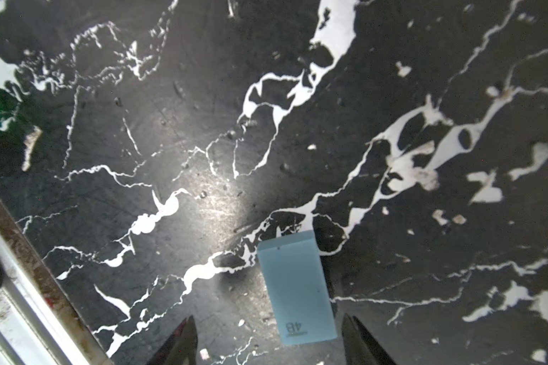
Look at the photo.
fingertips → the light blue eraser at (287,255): 0.028 m
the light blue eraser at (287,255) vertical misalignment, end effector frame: up: 0.023 m
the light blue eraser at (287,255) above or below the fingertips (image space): above
